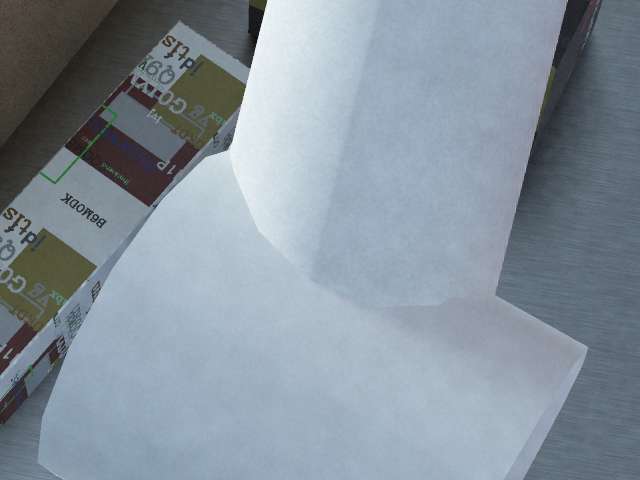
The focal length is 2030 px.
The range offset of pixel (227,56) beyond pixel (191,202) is 39.5 centimeters.
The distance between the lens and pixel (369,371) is 38.6 centimeters.
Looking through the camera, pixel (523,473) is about 44.0 centimeters away.
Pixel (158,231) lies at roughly 39.7 centimeters from the camera.
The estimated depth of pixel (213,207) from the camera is 40.2 centimeters.
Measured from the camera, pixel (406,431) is 38.1 centimeters away.
